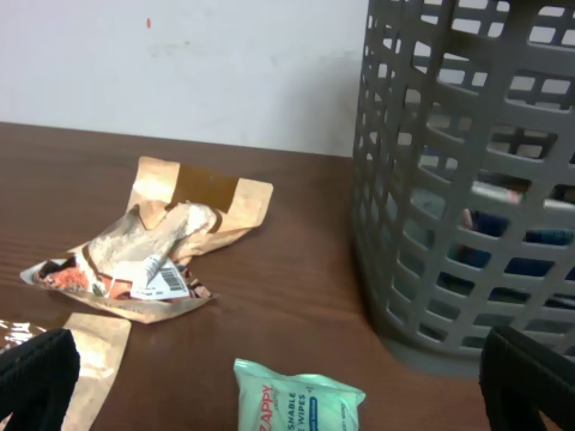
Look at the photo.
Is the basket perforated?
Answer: Yes, its sides are covered in rounded openings.
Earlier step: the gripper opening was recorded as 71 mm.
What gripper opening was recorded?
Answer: 71 mm
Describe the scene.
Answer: A large grey plastic basket with holes stands on the right of a dark brown surface, with some items visible inside it. A crumpled brown packet with a clear section lies to the left, part of another brown packet is at the lower left, and a green pack of wipes is at the front. A pale wall is behind, and dark gripper fingers show at the lower corners.
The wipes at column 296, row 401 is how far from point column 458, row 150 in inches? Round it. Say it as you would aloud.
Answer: Six inches.
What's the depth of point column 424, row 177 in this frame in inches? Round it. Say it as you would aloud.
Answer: Eight inches.
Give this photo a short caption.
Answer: Packets and a grey basket on a brown surface
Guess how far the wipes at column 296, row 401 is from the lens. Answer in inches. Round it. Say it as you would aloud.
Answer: Nine inches.
